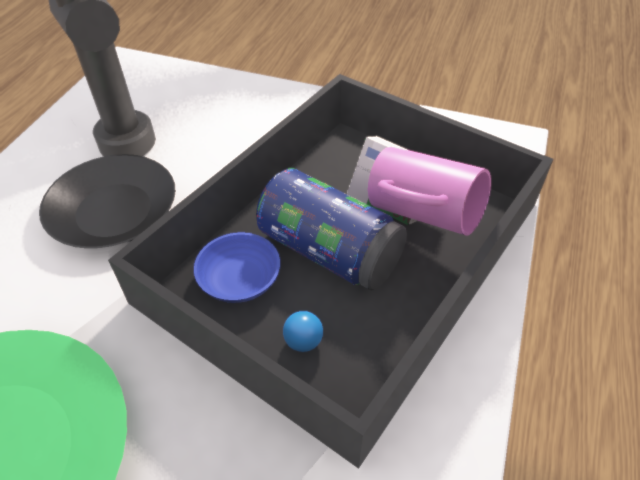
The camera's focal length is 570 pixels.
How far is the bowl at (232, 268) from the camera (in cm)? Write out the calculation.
Actual size ≈ 9.1 cm
Endpoints: (194, 268), (278, 268)
Size in the image = 278 - 194 = 84 px
Depth = focal length · actual size / size in the image = 570 · 9.1 / 84 = 61.8 cm
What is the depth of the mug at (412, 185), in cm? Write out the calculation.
Actual size ≈ 12.6 cm
Endpoints: (370, 175), (486, 204)
Size in the image = √((486 - 370)² + (204 - 175)²) = 120 px
Depth = focal length · actual size / size in the image = 570 · 12.6 / 120 = 59.9 cm
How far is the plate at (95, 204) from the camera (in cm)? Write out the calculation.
Actual size ≈ 16.1 cm
Endpoints: (41, 223), (173, 179)
Size in the image = √((173 - 41)² + (223 - 179)²) = 139 px
Depth = focal length · actual size / size in the image = 570 · 16.1 / 139 = 66.0 cm
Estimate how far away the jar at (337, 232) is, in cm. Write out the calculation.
Actual size ≈ 16.5 cm
Endpoints: (261, 194), (397, 262)
Size in the image = √((397 - 261)² + (262 - 194)²) = 152 px
Depth = focal length · actual size / size in the image = 570 · 16.5 / 152 = 61.9 cm
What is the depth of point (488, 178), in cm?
58.1
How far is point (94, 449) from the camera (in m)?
0.498
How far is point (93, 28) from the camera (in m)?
0.630
